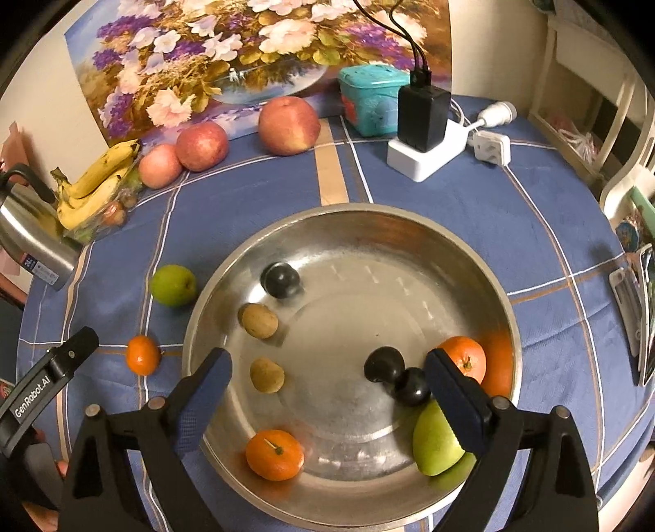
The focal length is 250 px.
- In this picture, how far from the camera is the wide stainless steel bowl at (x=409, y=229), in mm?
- Estimated at 181 mm.
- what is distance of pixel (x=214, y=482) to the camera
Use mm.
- Looks like 134 mm.
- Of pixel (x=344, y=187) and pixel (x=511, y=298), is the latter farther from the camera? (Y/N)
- N
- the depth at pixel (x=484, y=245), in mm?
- 193 mm from the camera.
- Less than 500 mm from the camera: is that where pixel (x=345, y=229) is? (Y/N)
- Y
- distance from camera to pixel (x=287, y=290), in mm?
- Somewhere near 185 mm.
